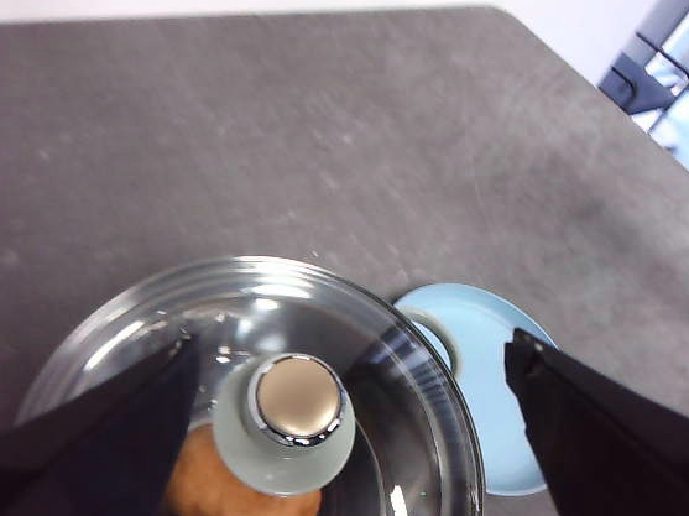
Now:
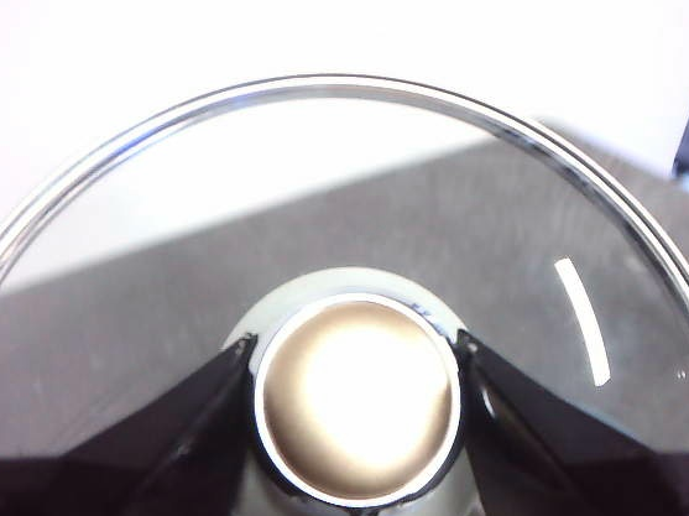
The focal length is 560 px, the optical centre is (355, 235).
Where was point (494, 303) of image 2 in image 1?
[428, 183]
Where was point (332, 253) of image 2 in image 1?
[261, 91]
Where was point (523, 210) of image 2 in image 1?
[471, 94]
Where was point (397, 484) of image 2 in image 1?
moved
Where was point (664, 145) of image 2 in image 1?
[600, 65]
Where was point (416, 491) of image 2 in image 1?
moved
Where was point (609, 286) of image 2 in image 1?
[540, 188]
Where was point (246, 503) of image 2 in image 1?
moved
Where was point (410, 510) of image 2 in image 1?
moved
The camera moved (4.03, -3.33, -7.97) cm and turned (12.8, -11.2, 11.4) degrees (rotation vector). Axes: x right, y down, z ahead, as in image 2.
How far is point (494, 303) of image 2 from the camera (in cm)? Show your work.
In image 1: (428, 183)
Lens distortion: small
With the camera's turn undone = (428, 183) rotated by (-12.8, 11.2, -11.4) degrees = (544, 283)
Parallax in x = 544 − 494 = 50 px
Pixels from centre = 544 − 355 = 189 px
Depth = (focal length × move right − pixels from centre × move ahead) ÷ parallax = (560 × 4.03 − 189 × (-7.97)) ÷ 50 = (2256.8 − (-1506.33)) ÷ 50 = 3763.13 ÷ 50 = 75.3 cm
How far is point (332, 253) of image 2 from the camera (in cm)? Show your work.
In image 1: (261, 91)
Lens distortion: small
With the camera's turn undone = (261, 91) rotated by (-12.8, 11.2, -11.4) degrees = (359, 230)
Parallax in x = 359 − 332 = 27 px
Pixels from centre = 359 − 355 = 4 px
Depth = (focal length × move right − pixels from centre × move ahead) ÷ parallax = (560 × 4.03 − 4 × (-7.97)) ÷ 27 = (2256.8 − (-31.88)) ÷ 27 = 2288.68 ÷ 27 = 84.8 cm
